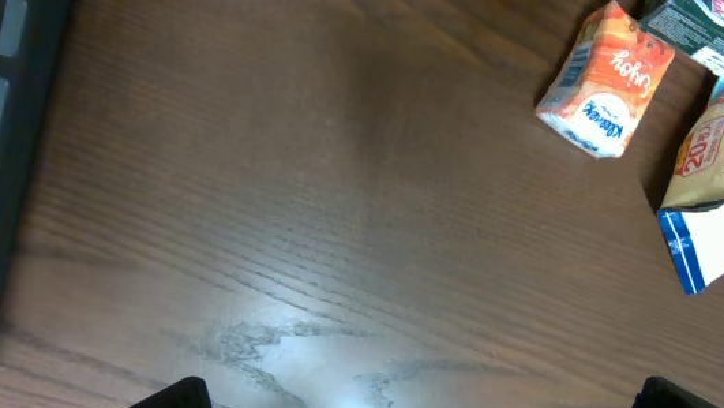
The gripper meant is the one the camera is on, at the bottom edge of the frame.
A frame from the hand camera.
Is the orange pack at a distance of less than 30 centimetres from the tips of the gripper fingers? Return a boolean.
true
